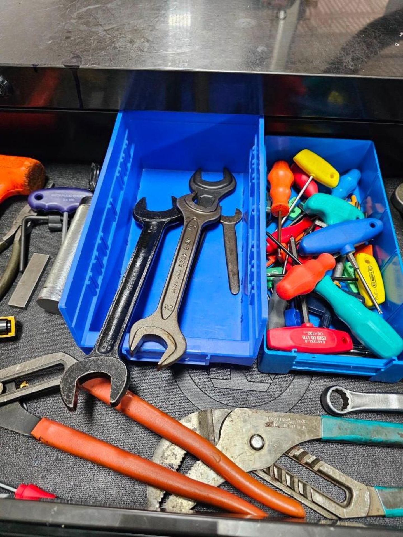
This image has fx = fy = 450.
<question>Give me the range from the camera to the knurled metal cylinder. Use m. Format: JSON</question>
<answer>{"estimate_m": 0.426}</answer>
